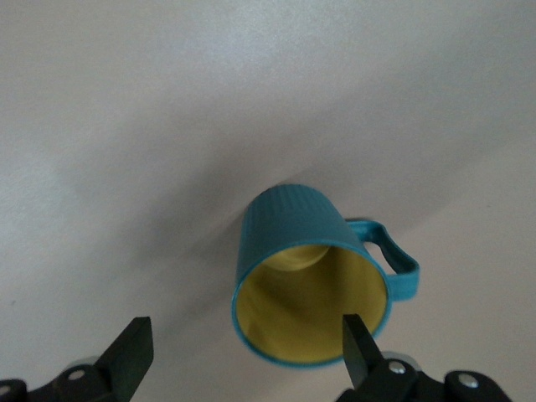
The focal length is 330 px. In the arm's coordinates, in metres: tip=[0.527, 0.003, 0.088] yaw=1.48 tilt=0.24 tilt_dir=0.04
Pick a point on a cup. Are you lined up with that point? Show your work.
Cup: pixel (307, 271)
Spot straight below the gripper: (250, 235)
Offset right in the picture ≈ 0.045 m
Offset up in the picture ≈ -0.030 m
Picture right, in the arm's axes = (cos(yaw), sin(yaw)) = (cos(1.48), sin(1.48)) = (0.091, 0.996)
Picture up, in the arm's axes = (-sin(yaw), cos(yaw)) = (-0.996, 0.091)
Move = offset right * picture right + offset up * picture up = 0.045 * (0.091, 0.996) + (-0.030) * (-0.996, 0.091) = (0.034, 0.042) m
Goal = tip + move = (0.527, 0.003) + (0.034, 0.042) = (0.561, 0.045) m
Length of the move = sqrt(0.034^2 + 0.042^2) = 0.054 m
Lined up (within 0.02 m)? 0.054 >= 0.02, so no
